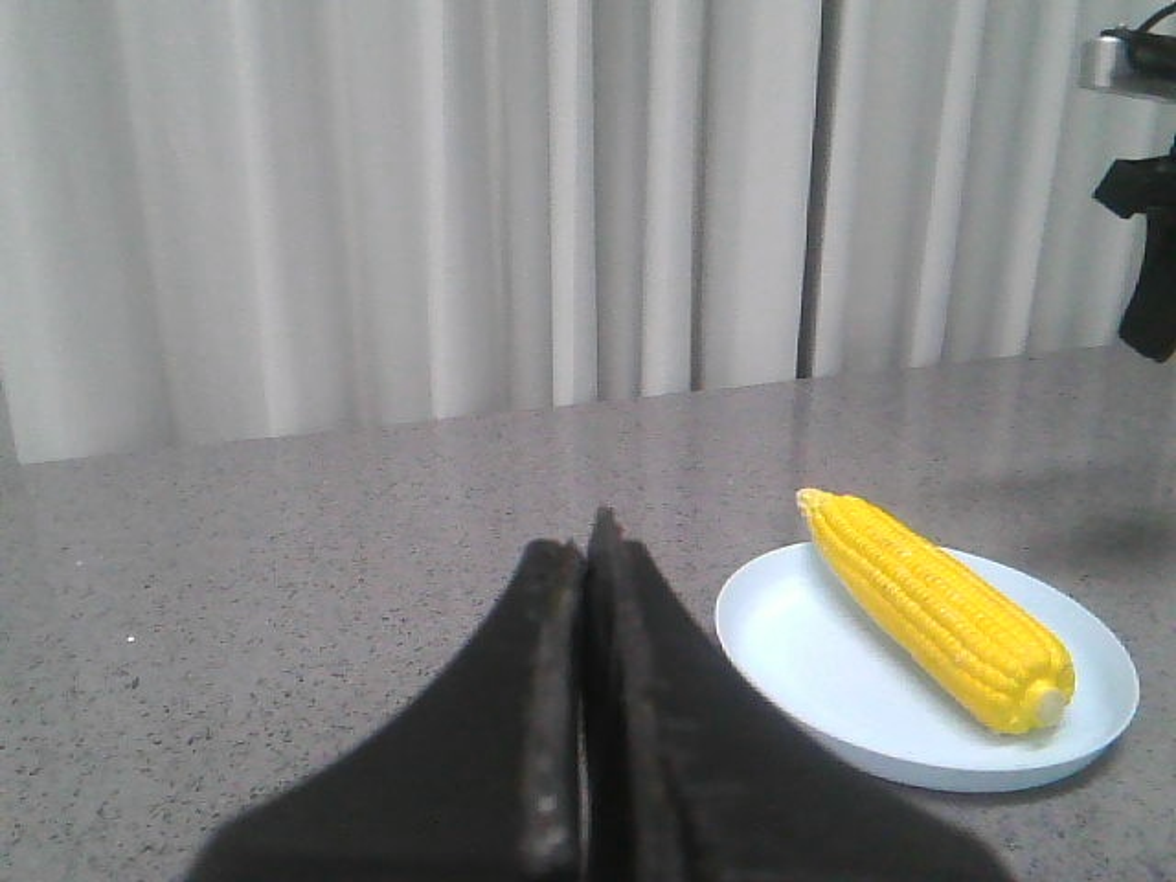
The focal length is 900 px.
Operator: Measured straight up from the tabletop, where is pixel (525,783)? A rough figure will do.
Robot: 9 in
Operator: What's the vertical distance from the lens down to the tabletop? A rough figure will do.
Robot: 10 in
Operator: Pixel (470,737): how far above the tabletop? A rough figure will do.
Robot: 8 in
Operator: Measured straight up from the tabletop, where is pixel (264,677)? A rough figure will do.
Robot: 0 in
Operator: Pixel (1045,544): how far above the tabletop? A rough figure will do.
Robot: 0 in
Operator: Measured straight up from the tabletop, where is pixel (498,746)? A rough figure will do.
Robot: 8 in
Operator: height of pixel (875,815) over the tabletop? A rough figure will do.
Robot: 9 in
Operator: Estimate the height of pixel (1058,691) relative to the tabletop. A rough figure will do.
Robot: 1 in
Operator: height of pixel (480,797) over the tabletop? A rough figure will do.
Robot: 9 in
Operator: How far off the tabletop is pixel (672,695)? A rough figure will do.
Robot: 8 in
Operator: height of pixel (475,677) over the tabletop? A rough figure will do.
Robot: 8 in
